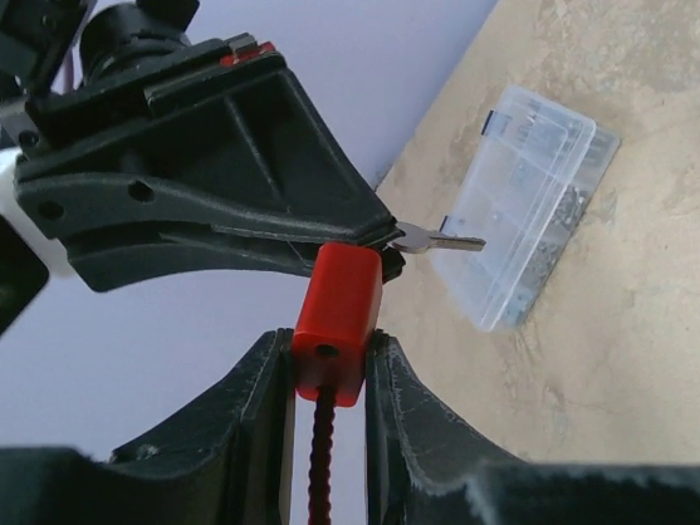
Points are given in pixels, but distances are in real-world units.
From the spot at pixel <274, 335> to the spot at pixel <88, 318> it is 64.5 cm.
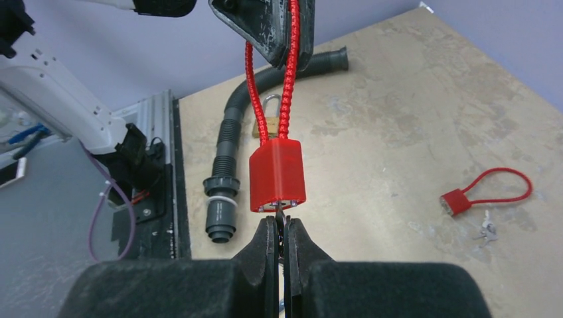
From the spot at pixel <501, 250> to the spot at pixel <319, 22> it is 64.3 cm.
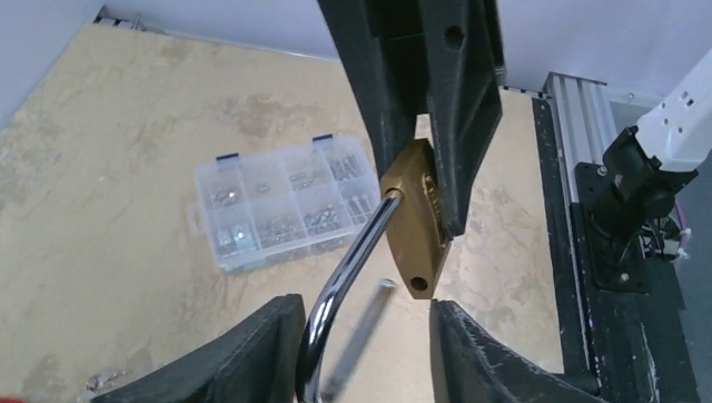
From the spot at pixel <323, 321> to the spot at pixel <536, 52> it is 75.5 cm.
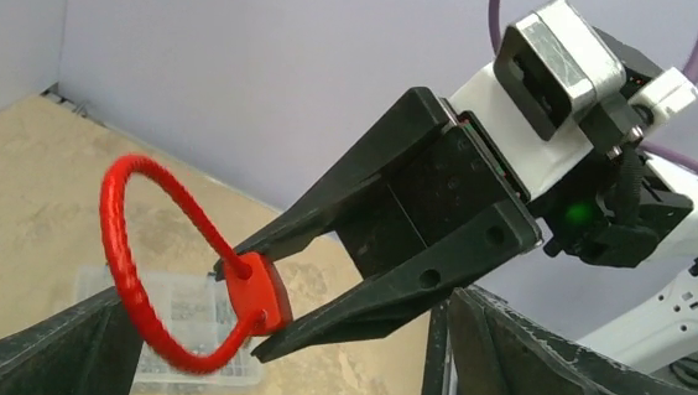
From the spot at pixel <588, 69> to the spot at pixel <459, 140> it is 5.9 cm.
